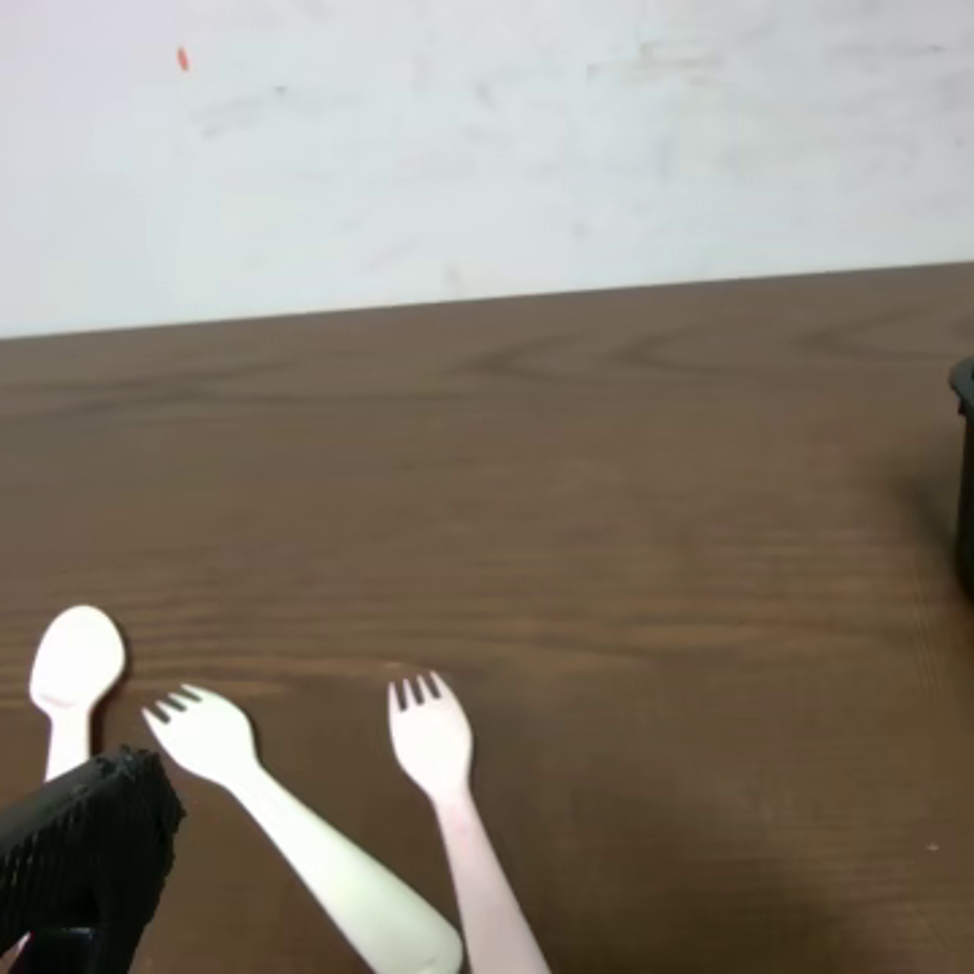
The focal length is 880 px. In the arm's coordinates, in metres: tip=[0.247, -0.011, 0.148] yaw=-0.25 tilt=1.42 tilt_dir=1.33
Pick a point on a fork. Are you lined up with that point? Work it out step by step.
Fork: pixel (399, 934)
Where the gripper would land, going straight down: below the image
Error right in the image: about -0.056 m
Error up in the image: about 0.070 m
Image right, in the arm's axes = (cos(yaw), sin(yaw)) = (cos(-0.25), sin(-0.25)) = (0.969, -0.247)
Image up, in the arm's axes = (-sin(yaw), cos(yaw)) = (0.247, 0.969)
Move = error right * image right + error up * image up = -0.056 * (0.969, -0.247) + 0.070 * (0.247, 0.969) = (-0.037, 0.082) m
Target = tip + move = (0.247, -0.011) + (-0.037, 0.082) = (0.210, 0.071) m
Distance to move = sqrt((-0.037)^2 + 0.082^2) = 0.090 m
Lined up (within 0.02 m)? 0.090 >= 0.02, so no
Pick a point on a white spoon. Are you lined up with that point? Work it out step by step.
White spoon: pixel (82, 653)
Where the gripper would land, going straight down: below the image
Error right in the image: about -0.199 m
Error up in the image: about 0.184 m
Image right, in the arm's axes = (cos(yaw), sin(yaw)) = (cos(-0.25), sin(-0.25)) = (0.969, -0.247)
Image up, in the arm's axes = (-sin(yaw), cos(yaw)) = (0.247, 0.969)
Move = error right * image right + error up * image up = -0.199 * (0.969, -0.247) + 0.184 * (0.247, 0.969) = (-0.147, 0.227) m
Target = tip + move = (0.247, -0.011) + (-0.147, 0.227) = (0.100, 0.216) m
Distance to move = sqrt((-0.147)^2 + 0.227^2) = 0.270 m
Lined up (within 0.02 m)? 0.270 >= 0.02, so no
